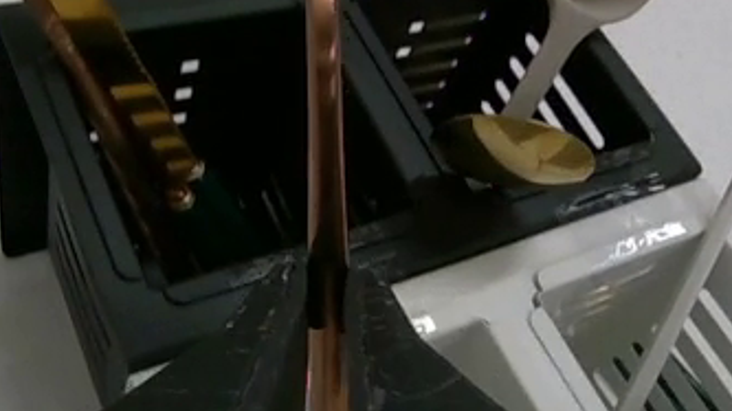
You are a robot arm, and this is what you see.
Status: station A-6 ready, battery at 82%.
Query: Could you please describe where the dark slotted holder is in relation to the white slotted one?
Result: The dark slotted holder is next to the white slotted one.
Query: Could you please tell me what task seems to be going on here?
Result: The gripper seems to be putting utensils into, or taking them out of, a divided holder.
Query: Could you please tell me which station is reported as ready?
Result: Station A-6
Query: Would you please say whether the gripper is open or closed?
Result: Closed on a copper-coloured item
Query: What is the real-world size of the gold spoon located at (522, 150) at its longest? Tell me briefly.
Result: 37 mm or so.
